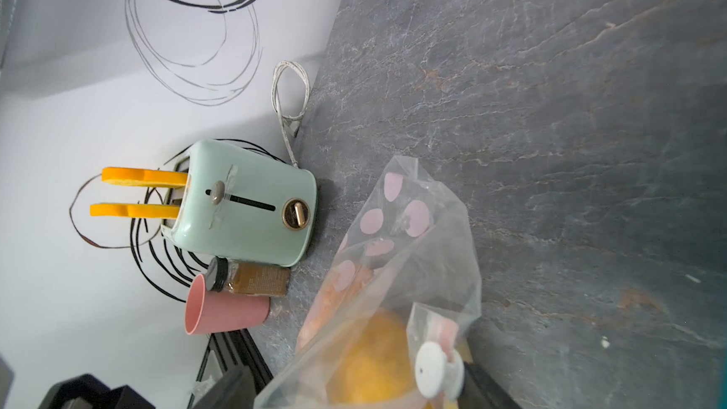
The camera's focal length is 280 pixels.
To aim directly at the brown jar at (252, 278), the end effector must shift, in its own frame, down.
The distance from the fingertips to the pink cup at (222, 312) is 350mm.
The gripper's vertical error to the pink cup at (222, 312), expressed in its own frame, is 193mm down.
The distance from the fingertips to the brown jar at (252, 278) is 323mm.
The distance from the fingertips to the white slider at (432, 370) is 26mm.
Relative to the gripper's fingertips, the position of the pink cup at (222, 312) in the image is higher.
